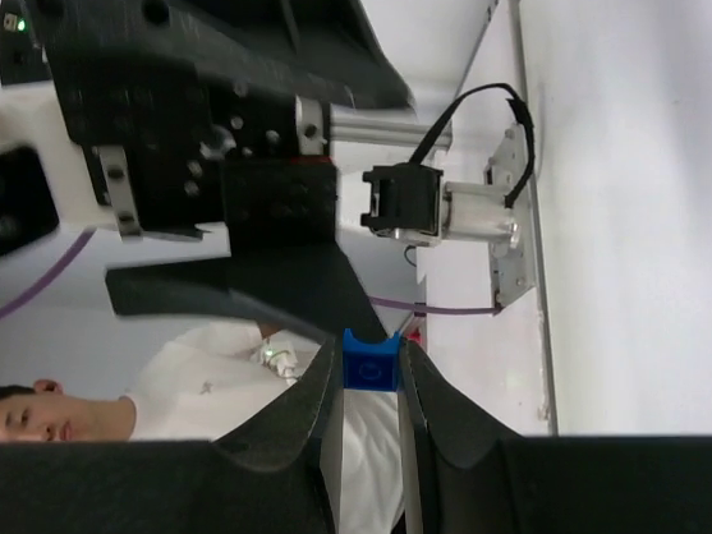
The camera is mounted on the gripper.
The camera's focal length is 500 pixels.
The distance from the camera to the spot at pixel [229, 63] is 5.8 inches.
Checking the spot at pixel [238, 33] against the spot at pixel [207, 413], the farther from the camera turns out to be the spot at pixel [207, 413].
Measured from the camera, the spot at pixel [483, 341] is 25.1 inches away.
The spot at pixel [183, 286] has a depth from the camera of 8.1 inches.
In camera coordinates, the spot at pixel [597, 77] has a depth of 15.9 inches.
The straight-line distance between the spot at pixel [483, 341] and the spot at pixel [238, 33] is 21.8 inches.
